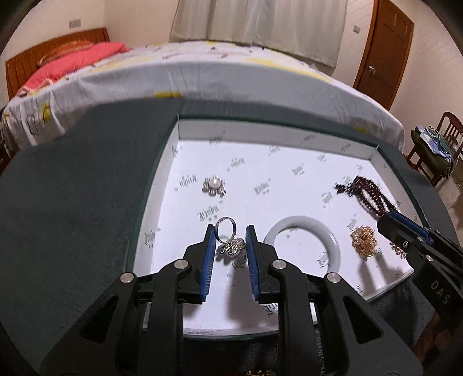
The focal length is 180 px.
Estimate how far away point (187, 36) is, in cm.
120.4
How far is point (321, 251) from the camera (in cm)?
13.4
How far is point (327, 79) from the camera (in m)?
0.404
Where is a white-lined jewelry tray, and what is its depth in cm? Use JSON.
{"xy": [277, 171], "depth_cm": 19.5}
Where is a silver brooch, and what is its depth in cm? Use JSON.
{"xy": [214, 186], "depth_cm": 16.6}
